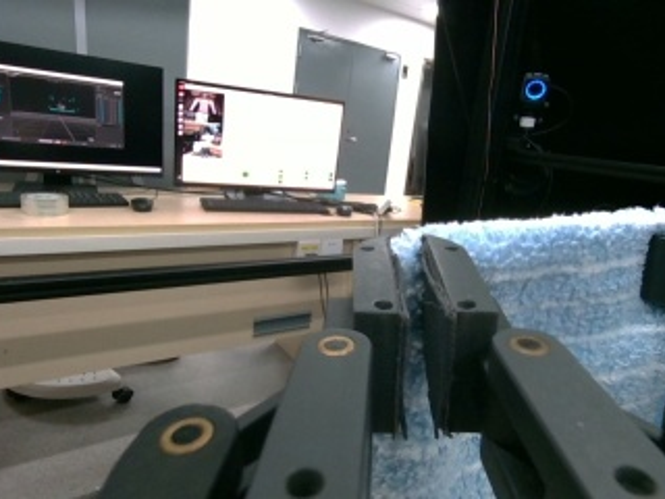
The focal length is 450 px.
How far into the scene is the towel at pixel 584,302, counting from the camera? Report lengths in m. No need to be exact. About 0.15 m from the camera.
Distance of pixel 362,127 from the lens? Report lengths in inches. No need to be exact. About 207 in.
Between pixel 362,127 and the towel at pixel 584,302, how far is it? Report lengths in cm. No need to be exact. ~530 cm
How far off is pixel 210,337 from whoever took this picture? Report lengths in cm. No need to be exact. 144 cm, roughly.
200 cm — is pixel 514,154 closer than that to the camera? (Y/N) Y.
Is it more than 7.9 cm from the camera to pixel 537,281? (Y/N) Y.
